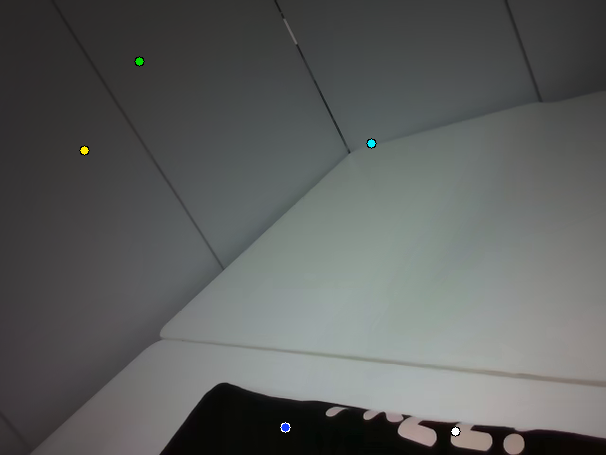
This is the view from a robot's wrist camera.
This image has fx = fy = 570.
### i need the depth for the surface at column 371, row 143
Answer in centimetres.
118.0

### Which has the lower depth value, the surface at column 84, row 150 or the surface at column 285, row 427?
surface at column 285, row 427

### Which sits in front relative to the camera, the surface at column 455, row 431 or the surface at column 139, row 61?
surface at column 455, row 431

